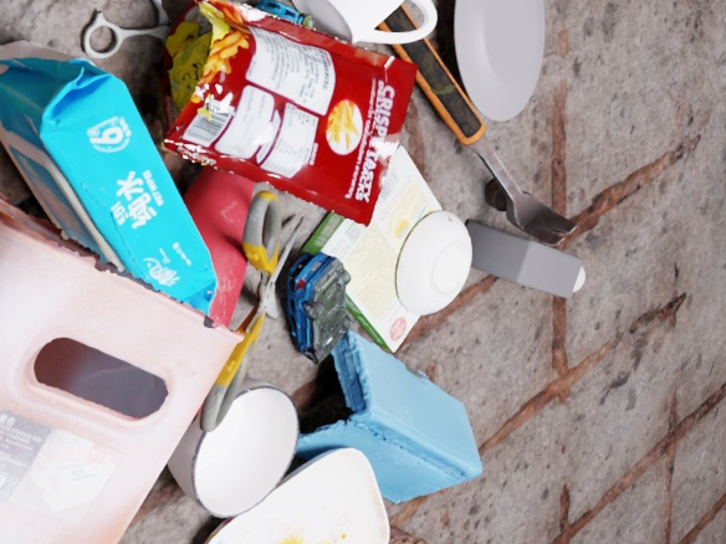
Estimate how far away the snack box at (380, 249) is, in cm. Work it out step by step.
Edges: (405, 148), (390, 351)
Actual size across the line of sight ≈ 19.1 cm
Apparent size = √((405 − 390)² + (351 − 148)²) = 204 px
Focal length ≈ 1140 px
Depth = focal length × actual size / apparent size = 1140 × 19.1 / 204 = 106.7 cm
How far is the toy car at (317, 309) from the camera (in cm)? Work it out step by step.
Edges: (317, 253), (317, 364)
Actual size across the line of sight ≈ 9.7 cm
Apparent size = 364 − 253 = 111 px
Depth = focal length × actual size / apparent size = 1140 × 9.7 / 111 = 99.6 cm
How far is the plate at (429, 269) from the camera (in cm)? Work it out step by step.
Edges: (433, 211), (433, 313)
Actual size across the line of sight ≈ 9.7 cm
Apparent size = 313 − 211 = 102 px
Depth = focal length × actual size / apparent size = 1140 × 9.7 / 102 = 108.4 cm
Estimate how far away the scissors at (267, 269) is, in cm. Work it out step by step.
Edges: (269, 186), (211, 431)
Actual size across the line of sight ≈ 19.6 cm
Apparent size = √((269 − 211)² + (431 − 186)²) = 252 px
Depth = focal length × actual size / apparent size = 1140 × 19.6 / 252 = 88.7 cm
